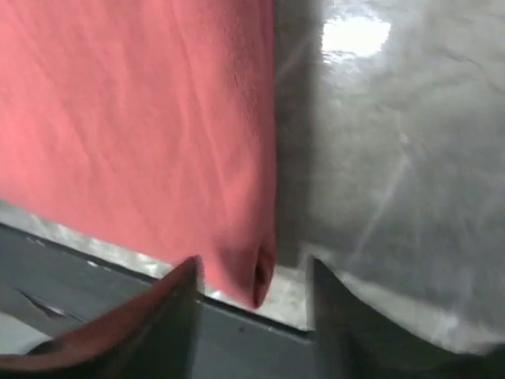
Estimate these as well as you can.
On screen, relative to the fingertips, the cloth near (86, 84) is higher.
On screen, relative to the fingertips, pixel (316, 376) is lower.
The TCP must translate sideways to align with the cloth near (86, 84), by 2.3 inches to the left.
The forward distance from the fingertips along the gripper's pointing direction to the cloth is 2.0 inches.
